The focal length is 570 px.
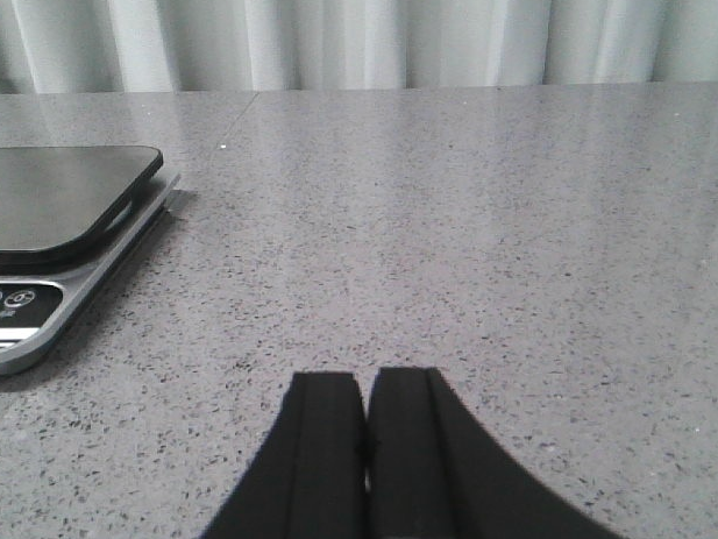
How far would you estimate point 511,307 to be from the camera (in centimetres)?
27.2

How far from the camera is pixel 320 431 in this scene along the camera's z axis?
88 millimetres

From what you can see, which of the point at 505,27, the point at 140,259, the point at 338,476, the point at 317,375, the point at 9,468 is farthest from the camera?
the point at 505,27

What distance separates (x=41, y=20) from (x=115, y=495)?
64.6cm

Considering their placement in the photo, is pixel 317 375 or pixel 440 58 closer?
pixel 317 375

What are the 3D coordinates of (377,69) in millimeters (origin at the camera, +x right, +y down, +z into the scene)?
(21, -228, 651)

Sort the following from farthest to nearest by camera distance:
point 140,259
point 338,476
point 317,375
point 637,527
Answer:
point 140,259, point 637,527, point 317,375, point 338,476

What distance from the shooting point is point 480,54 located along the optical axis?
2.133ft

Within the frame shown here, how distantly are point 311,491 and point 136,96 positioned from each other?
2.157ft

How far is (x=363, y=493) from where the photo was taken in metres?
0.078

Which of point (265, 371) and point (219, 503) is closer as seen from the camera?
point (219, 503)

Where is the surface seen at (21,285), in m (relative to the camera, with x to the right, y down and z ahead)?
(-0.150, 0.007, 0.255)

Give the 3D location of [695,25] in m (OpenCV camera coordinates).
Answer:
(0.369, -0.269, 0.633)

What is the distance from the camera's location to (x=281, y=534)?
0.217 ft

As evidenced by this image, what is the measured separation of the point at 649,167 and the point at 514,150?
0.319 feet

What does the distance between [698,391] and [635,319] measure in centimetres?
4.7

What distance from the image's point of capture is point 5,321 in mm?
232

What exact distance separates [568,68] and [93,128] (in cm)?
51.5

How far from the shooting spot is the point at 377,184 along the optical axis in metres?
0.407

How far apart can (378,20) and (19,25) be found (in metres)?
0.409

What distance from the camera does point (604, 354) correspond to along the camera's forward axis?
0.792ft

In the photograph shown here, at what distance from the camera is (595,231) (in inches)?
13.25

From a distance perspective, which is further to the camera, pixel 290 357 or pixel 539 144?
pixel 539 144
